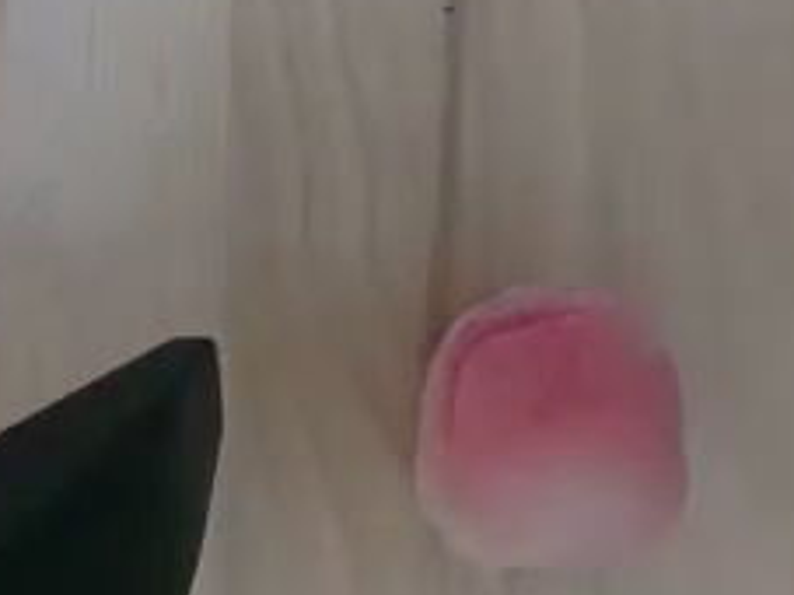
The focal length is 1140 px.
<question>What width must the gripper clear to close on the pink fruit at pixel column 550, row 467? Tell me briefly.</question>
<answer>roughly 2.7 centimeters</answer>
